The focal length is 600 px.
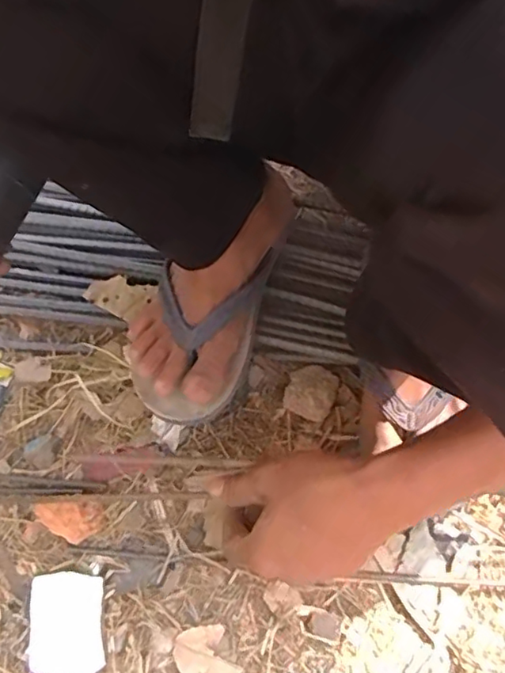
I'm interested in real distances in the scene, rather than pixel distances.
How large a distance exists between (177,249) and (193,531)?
0.228 m

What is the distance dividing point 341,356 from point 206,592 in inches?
8.76

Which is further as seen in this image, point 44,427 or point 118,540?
point 44,427

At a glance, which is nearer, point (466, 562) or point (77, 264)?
point (466, 562)

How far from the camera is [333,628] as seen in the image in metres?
0.435

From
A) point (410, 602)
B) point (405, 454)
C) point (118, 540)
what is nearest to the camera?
point (405, 454)

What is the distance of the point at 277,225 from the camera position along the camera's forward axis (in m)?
0.526

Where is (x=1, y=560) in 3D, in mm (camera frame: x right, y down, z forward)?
(-204, 183, 477)

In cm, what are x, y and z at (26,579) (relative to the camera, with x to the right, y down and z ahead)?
(-18.1, 19.5, 47.1)

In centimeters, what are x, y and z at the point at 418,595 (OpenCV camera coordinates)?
(12.4, 19.3, 44.5)

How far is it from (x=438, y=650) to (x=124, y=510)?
263mm

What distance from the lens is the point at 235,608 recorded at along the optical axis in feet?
1.490

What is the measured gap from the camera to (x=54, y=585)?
45.9 cm

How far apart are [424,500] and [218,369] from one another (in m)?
0.200

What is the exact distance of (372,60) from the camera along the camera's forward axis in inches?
11.72

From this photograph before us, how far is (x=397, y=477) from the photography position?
1.087 feet

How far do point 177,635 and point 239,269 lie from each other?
28.8 centimetres

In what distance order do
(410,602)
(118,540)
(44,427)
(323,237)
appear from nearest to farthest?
(410,602) → (118,540) → (44,427) → (323,237)

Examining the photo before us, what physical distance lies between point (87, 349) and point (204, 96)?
0.313 meters

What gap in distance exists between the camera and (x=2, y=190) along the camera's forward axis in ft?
1.422

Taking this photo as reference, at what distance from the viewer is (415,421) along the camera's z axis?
1.468 feet

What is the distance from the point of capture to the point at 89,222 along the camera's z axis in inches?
24.25

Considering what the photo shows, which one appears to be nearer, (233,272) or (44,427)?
(233,272)
